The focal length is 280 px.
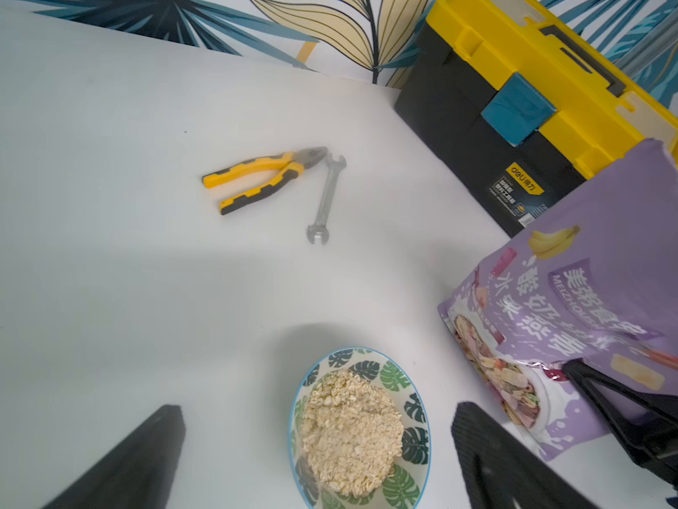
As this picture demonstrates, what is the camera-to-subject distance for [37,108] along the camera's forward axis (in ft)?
0.977

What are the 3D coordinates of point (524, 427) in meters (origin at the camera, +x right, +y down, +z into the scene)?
(0.177, 0.156, 0.290)

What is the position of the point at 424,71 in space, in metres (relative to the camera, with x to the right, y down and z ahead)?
(0.129, -0.262, 0.446)

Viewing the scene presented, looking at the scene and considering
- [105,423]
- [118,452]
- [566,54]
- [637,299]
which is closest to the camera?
[118,452]

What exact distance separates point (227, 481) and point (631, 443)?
323 millimetres

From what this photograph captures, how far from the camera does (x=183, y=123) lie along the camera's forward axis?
357 millimetres

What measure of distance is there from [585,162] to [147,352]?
51.1 cm

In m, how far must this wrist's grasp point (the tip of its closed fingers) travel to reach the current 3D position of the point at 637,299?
0.189

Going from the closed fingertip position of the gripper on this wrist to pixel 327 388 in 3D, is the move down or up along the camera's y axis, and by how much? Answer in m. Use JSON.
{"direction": "down", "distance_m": 0.063}

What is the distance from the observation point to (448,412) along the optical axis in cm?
32.0

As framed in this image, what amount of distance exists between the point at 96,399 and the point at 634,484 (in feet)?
1.911

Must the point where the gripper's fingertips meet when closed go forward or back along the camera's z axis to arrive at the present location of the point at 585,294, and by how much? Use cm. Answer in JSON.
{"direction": "forward", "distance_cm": 9.9}

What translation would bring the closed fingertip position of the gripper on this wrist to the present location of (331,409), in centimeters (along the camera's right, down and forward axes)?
(0.0, 7.4, 14.9)

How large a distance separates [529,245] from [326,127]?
0.326 meters

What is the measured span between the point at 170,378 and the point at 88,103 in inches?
12.87

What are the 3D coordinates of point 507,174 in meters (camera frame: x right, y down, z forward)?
(0.244, -0.110, 0.437)

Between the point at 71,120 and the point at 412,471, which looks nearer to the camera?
the point at 412,471

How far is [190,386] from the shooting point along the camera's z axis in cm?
24.4

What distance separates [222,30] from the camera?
1.403 feet

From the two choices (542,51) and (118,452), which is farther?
(542,51)

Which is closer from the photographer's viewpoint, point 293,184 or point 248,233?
point 248,233

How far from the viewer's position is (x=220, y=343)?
26.7 centimetres

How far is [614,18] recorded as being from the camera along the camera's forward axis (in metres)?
0.574

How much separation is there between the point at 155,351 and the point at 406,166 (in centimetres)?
41.5

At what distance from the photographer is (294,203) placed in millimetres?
364

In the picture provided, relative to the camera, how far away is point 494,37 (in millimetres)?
372

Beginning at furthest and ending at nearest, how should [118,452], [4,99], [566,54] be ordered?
[566,54], [4,99], [118,452]
